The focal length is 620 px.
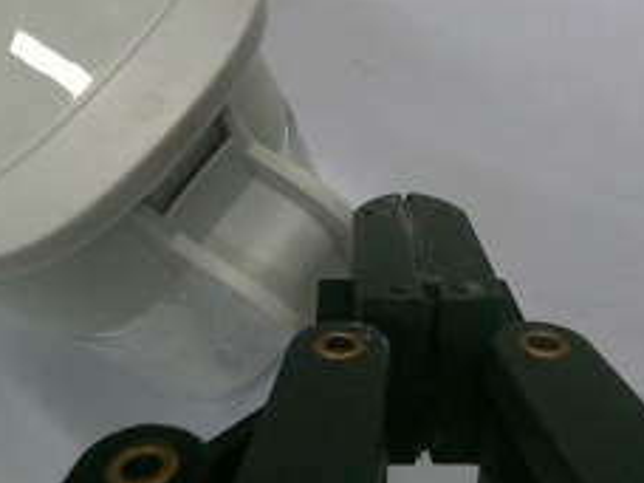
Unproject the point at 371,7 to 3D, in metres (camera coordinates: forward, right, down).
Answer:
(0.233, 0.019, -0.091)

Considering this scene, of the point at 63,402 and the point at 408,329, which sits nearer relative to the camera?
the point at 408,329

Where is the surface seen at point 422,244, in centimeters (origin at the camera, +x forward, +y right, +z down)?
(9.5, 1.6, 0.0)

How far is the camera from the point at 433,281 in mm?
85

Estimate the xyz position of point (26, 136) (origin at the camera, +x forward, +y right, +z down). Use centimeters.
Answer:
(9.3, -4.4, -1.6)

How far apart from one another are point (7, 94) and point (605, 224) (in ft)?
0.505

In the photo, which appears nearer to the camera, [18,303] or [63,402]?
[18,303]

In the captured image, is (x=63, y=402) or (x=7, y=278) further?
(x=63, y=402)

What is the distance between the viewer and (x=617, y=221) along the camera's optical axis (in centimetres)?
17.4

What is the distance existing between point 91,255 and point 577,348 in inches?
2.89

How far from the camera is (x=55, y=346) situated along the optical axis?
20.2 cm

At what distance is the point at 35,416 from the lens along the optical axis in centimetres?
19.3

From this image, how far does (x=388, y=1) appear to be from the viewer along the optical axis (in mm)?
232

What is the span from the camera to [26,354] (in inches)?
8.02

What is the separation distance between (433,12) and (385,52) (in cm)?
2.5

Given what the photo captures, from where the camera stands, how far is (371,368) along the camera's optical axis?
6.9 cm

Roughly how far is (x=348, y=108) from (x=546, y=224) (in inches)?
3.12

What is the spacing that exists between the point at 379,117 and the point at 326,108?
20mm

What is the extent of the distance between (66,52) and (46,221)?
29 millimetres

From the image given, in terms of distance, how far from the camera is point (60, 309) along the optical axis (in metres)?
0.110

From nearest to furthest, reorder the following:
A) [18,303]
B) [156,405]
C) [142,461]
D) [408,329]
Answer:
[142,461] → [408,329] → [18,303] → [156,405]

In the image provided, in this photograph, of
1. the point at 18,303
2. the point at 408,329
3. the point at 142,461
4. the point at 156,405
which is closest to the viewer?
the point at 142,461

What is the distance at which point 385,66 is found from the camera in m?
0.219
